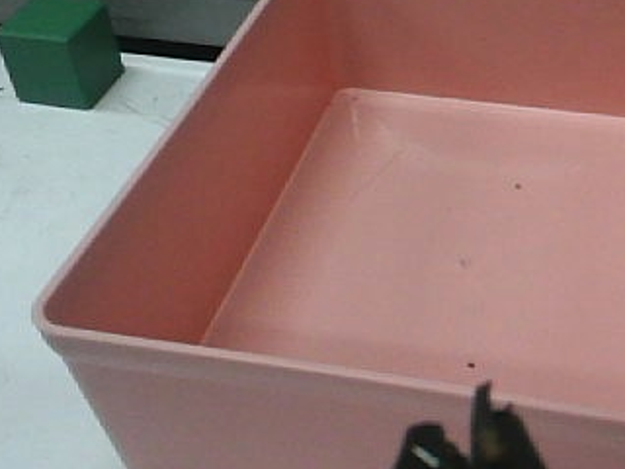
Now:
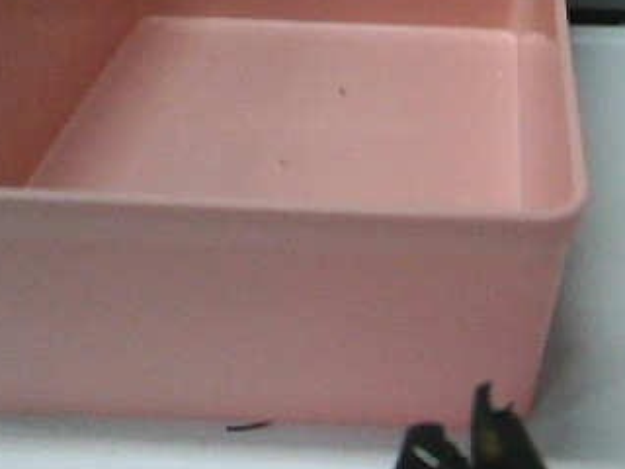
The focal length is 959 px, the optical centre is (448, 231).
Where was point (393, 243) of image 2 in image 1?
[577, 441]
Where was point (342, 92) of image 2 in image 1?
[517, 185]
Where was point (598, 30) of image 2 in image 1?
out of view
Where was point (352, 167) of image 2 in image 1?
[524, 272]
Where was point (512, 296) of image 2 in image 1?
out of view
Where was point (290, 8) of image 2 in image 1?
[472, 89]
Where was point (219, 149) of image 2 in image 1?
[405, 242]
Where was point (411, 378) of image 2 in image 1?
out of view
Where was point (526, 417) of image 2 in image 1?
out of view
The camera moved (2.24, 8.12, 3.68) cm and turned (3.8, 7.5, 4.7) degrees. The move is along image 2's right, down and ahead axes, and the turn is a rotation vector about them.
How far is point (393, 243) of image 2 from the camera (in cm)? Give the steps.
In image 1: (577, 441)
Lens distortion: small
With the camera's turn undone = (577, 441) rotated by (-3.8, -7.5, -4.7) degrees = (471, 500)
Shift in y = 500 - 243 = 257 px
Pixels from centre = 500 - 231 = 269 px
Depth = (focal length * move down - pixels from centre * move ahead) / shift = (959 * 8.12 - 269 * 3.68) / 257 = (7787.08 - 989.92) / 257 = 6797.16 / 257 = 26.4 cm
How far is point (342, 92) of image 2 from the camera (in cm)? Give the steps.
In image 1: (517, 185)
Lens distortion: small
With the camera's turn undone = (517, 185) rotated by (-3.8, -7.5, -4.7) degrees = (390, 248)
Shift in y = 248 - 92 = 156 px
Pixels from centre = 248 - 231 = 17 px
Depth = (focal length * move down - pixels from centre * move ahead) / shift = (959 * 8.12 - 17 * 3.68) / 156 = (7787.08 - 62.56) / 156 = 7724.52 / 156 = 49.5 cm
